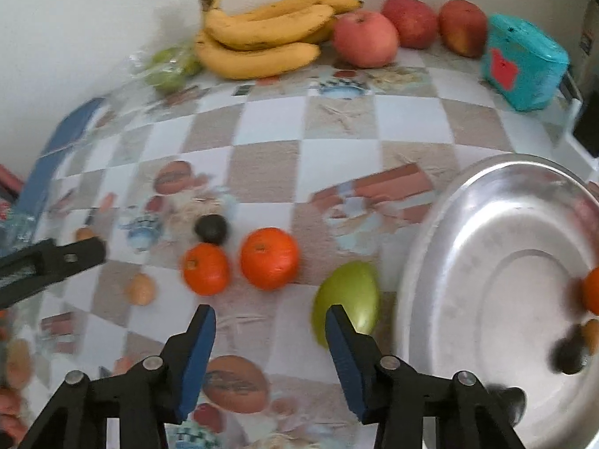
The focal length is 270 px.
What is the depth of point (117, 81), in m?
0.379
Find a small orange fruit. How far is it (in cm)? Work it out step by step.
Position in the image: (206, 266)
Opposite edges: (194, 246), (217, 292)
Apparent span = sqrt((217 - 194)**2 + (292 - 246)**2) = 51 px
Real span ~ 3.6 cm
Distance from the camera = focal length * real span / apparent span = 270 * 3.6 / 51 = 19.1 cm
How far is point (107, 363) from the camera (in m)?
0.205
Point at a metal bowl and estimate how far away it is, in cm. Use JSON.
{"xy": [496, 266], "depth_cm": 13.7}
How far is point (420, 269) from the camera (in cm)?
13.0
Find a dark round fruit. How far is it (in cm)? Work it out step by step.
Position in the image: (211, 228)
Opposite edges: (195, 224), (227, 232)
Apparent span = sqrt((227 - 195)**2 + (232 - 224)**2) = 33 px
Real span ~ 2.6 cm
Distance from the camera = focal length * real span / apparent span = 270 * 2.6 / 33 = 21.3 cm
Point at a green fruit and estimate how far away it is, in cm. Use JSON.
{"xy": [351, 286], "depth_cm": 14.2}
